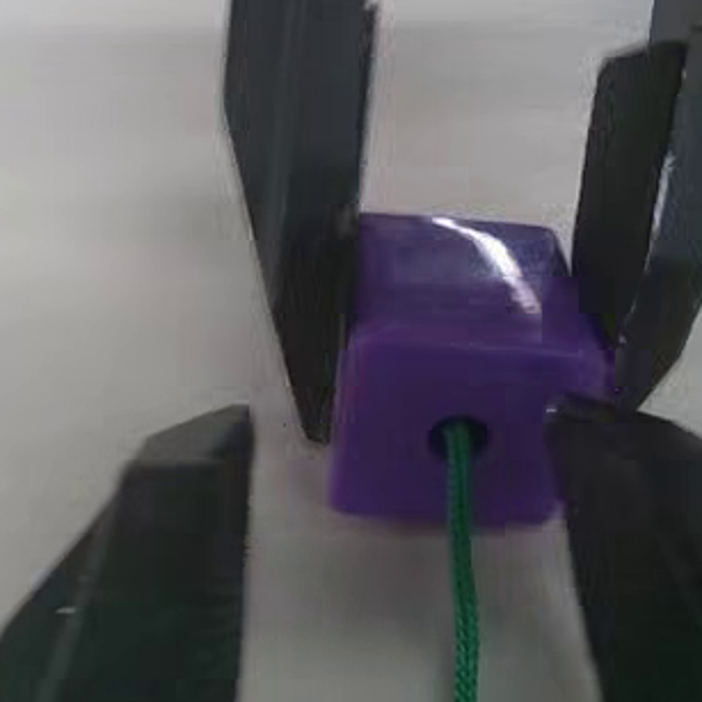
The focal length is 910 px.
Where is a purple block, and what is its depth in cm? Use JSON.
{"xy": [472, 328], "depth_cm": 10.0}
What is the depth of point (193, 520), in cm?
6.8
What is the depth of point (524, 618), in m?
0.108
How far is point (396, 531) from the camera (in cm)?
11.8
